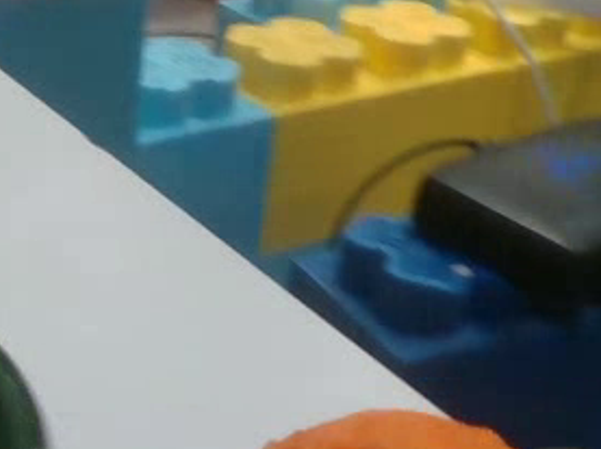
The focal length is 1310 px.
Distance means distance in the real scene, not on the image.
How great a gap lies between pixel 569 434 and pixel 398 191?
0.421 metres

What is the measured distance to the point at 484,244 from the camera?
0.906 meters

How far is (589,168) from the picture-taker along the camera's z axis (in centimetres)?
97.4

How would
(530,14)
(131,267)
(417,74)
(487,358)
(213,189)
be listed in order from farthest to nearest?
(530,14), (417,74), (213,189), (487,358), (131,267)

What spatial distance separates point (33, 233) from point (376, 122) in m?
0.871

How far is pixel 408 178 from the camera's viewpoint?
1355 millimetres

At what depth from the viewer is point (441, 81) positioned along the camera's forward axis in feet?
4.397

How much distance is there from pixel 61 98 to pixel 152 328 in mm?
662

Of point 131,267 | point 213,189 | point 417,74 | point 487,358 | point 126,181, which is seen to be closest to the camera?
point 131,267

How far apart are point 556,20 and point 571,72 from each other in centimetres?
5.8

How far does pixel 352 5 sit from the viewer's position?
1.442 metres

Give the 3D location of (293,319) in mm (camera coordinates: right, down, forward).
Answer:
(-2, 31, 423)

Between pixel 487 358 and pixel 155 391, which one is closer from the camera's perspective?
pixel 155 391

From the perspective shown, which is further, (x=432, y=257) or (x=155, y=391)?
(x=432, y=257)

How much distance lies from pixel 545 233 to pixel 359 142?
1.434ft

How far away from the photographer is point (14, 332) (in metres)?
0.395

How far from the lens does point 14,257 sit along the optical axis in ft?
1.435

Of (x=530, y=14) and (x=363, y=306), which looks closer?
(x=363, y=306)

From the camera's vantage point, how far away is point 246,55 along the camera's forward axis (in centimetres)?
125.1

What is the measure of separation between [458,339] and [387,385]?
0.511 m

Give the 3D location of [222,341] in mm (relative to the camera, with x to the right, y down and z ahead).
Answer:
(-24, 36, 406)

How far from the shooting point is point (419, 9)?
1.414 meters

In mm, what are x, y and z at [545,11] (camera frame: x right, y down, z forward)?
(260, -227, 1478)
